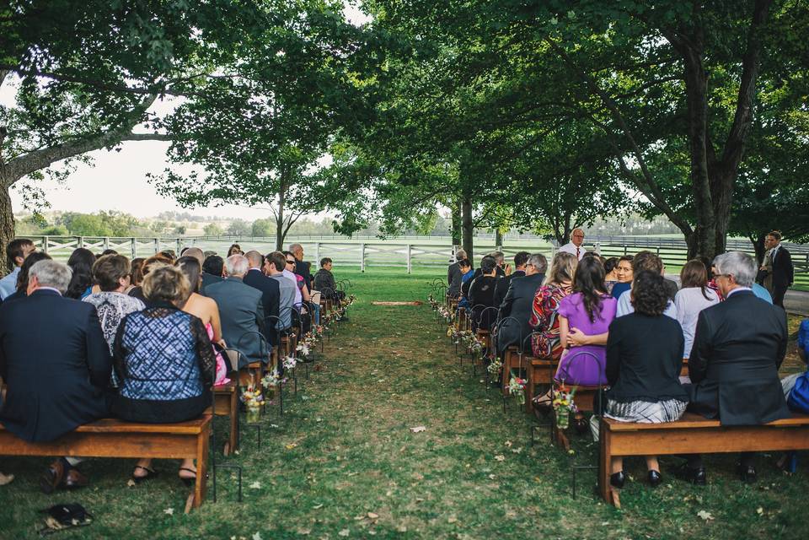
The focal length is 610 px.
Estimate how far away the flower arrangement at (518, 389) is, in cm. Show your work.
Endpoints: (517, 376), (516, 403)
Physical size ≈ 23.9 cm
Size in pixels = √((517 − 516)² + (403 − 376)²) = 27 px
Distance from the camera = focal length × physical size ÷ size in pixels = 610 × 23.9 ÷ 27 = 540.0 cm
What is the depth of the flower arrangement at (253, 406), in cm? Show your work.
Endpoints: (249, 385), (257, 423)
Physical size ≈ 30.1 cm
Size in pixels = √((257 − 249)² + (423 − 385)²) = 39 px
Distance from the camera = focal length × physical size ÷ size in pixels = 610 × 30.1 ÷ 39 = 470.8 cm
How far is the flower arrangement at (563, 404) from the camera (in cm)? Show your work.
Endpoints: (561, 384), (566, 429)
Physical size ≈ 35.2 cm
Size in pixels = √((566 − 561)² + (429 − 384)²) = 45 px
Distance from the camera = focal length × physical size ÷ size in pixels = 610 × 35.2 ÷ 45 = 477.2 cm
